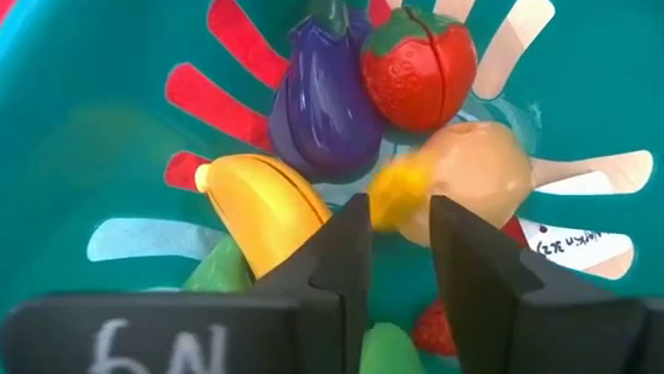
Question: For someone opposite the camera, to bring the yellow banana closer to the red strawberry at (420, 61), should I say move it to your right or left?
Answer: Left.

Question: Suppose a toss meant for the red strawberry at (420, 61) hit the yellow banana instead. Did it go wide to the right or left of the target, as seen by the camera?
Answer: Left.

Question: If you slide a sheet of paper down over the printed photo from its top edge, which of the purple eggplant or the yellow banana gets hidden first?
Answer: The purple eggplant.

Question: Approaching the purple eggplant to sweep it over to the pale peach-coloured fruit at (476, 177): come at it from the left or right, in camera terms?
Answer: Left.

Question: Which way do you tap the purple eggplant, left or right in this view, to open the gap between it and the pale peach-coloured fruit at (476, 177)?
Answer: Left.

